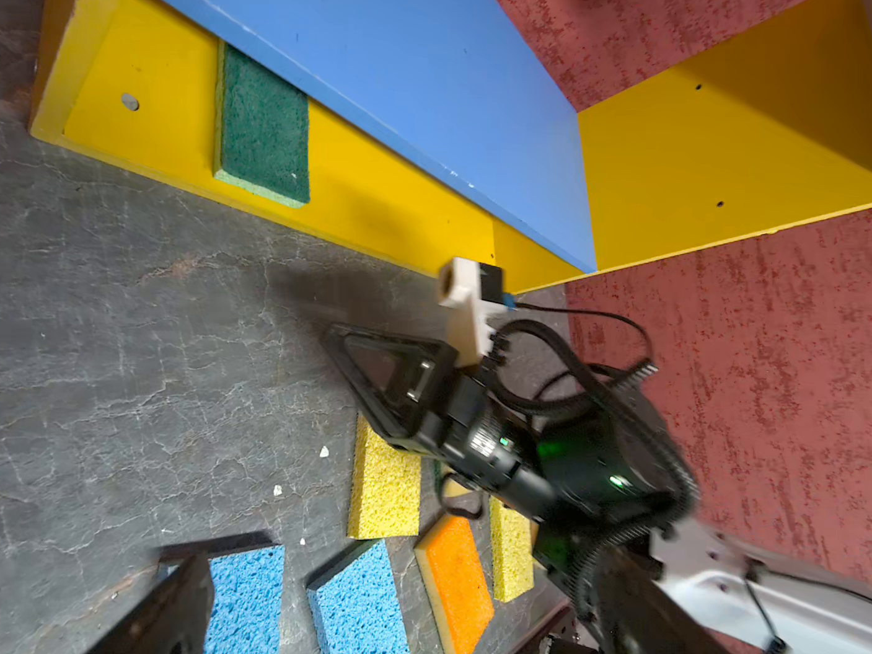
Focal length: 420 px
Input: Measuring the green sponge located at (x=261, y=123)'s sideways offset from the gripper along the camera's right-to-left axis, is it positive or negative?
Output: positive
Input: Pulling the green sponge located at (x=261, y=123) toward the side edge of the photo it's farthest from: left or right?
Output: right
